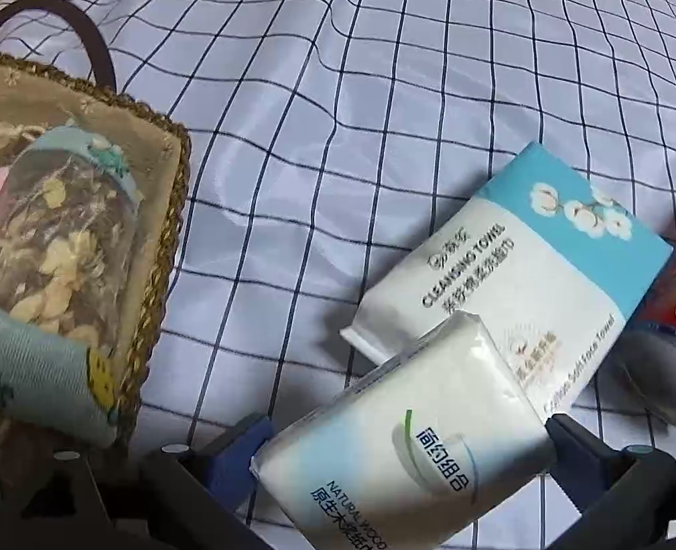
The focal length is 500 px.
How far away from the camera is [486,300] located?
207mm

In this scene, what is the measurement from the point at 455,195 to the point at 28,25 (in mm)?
342

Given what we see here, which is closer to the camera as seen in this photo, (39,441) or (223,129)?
(39,441)

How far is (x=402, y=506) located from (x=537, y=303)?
12.6 centimetres

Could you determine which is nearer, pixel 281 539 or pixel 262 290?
pixel 281 539

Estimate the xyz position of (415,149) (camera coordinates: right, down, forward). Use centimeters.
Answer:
(4.6, -7.8, 30.1)

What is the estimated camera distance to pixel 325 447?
115 millimetres

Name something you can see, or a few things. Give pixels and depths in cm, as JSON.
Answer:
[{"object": "lined wicker basket", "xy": [169, 244], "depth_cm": 18.6}, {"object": "checked cloth", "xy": [380, 70], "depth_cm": 31.6}, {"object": "blue patterned cloth", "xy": [5, 371], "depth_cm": 12.1}, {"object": "white tissue pack", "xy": [427, 398], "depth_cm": 11.6}, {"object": "blue-and-white cleansing towel pack", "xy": [534, 264], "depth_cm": 21.4}]

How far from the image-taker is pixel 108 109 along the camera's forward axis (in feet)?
0.638

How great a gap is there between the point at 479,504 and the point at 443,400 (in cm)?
2.9

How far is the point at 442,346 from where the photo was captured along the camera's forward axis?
0.118 m

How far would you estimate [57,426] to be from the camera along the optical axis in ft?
0.440

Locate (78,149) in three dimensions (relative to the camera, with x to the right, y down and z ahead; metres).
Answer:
(-0.094, -0.045, 0.159)

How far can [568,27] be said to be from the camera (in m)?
0.345

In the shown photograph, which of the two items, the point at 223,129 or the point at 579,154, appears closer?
the point at 223,129

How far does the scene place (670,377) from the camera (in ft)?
0.670

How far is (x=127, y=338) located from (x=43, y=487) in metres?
0.089

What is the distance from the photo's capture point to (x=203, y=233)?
26.6cm
